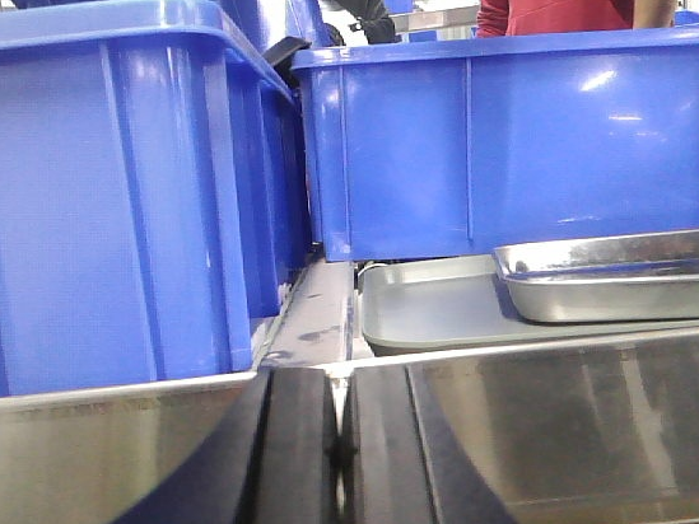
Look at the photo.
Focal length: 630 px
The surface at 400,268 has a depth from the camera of 20 inches.
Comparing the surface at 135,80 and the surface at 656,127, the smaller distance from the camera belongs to the surface at 135,80.
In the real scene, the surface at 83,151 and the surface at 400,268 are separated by 12 inches, point to point.
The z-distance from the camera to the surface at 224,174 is 11 inches.
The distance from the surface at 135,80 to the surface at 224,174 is 2 inches.
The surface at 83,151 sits 10 inches from the camera.
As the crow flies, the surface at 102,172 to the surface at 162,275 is 2 inches.
